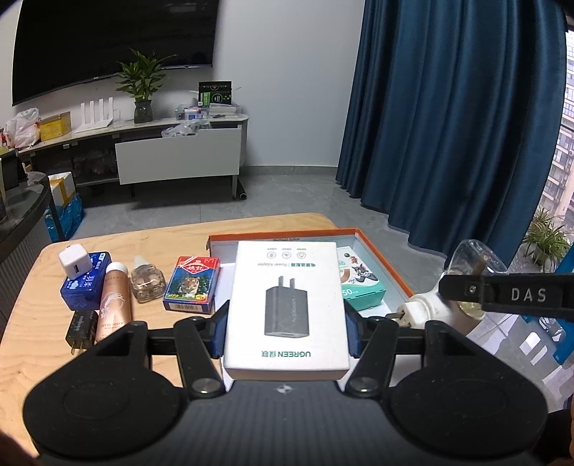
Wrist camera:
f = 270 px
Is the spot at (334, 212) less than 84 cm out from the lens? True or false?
False.
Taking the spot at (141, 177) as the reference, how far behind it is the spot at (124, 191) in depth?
28.9 cm.
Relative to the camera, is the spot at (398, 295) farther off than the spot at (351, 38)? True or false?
False.
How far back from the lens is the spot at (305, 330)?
11.5 cm.
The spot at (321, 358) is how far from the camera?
10.7 cm.
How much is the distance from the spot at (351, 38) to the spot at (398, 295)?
169.9 cm.
